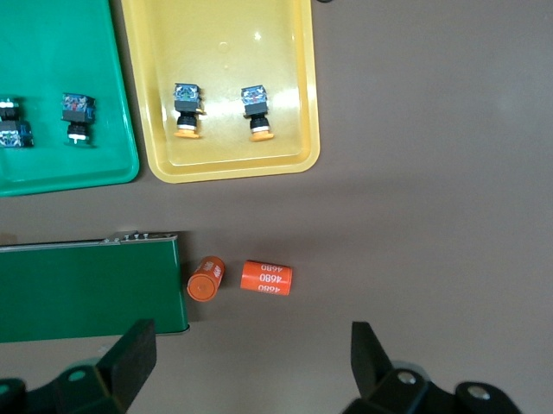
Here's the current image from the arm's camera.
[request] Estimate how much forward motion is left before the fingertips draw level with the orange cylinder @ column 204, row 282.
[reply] Close to 12.0 inches.
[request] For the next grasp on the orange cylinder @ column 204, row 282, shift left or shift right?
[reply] The answer is left.
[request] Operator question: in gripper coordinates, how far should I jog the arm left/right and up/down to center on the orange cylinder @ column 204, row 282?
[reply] It's 3.6 inches to the left and 3.2 inches down.
